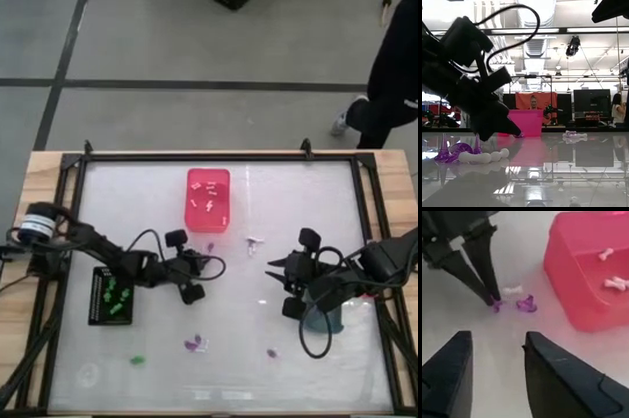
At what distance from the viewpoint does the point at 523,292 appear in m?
0.397

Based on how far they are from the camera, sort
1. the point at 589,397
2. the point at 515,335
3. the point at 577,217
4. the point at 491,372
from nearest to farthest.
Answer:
the point at 589,397
the point at 491,372
the point at 515,335
the point at 577,217

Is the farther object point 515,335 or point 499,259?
point 499,259

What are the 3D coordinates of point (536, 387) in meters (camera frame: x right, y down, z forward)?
(0.003, 0.020, 0.095)

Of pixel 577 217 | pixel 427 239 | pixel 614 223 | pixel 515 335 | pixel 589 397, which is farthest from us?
pixel 614 223

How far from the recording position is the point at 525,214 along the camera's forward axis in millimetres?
472

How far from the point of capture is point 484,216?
0.280m

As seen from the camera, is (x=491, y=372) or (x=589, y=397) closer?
(x=589, y=397)

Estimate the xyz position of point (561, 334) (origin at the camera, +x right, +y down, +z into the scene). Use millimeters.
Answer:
(37, 21, 381)

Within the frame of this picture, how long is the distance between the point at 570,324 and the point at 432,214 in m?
0.196

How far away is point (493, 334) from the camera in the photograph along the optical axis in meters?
0.356

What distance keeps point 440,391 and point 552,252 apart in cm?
34.4

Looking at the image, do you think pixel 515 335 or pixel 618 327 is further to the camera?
pixel 618 327

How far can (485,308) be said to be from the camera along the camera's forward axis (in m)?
0.371

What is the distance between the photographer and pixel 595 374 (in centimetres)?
8.1

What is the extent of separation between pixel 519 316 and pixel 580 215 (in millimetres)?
136

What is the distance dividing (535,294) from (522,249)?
7.0 centimetres

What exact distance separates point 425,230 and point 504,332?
132 mm

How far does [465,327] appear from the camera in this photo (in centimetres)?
35.1

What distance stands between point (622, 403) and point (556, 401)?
1.8 centimetres

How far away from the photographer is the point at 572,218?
397 millimetres

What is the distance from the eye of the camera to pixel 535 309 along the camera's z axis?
15.19 inches

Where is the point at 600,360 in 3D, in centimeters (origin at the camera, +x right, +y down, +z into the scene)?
(7.6, 4.8, 37.7)
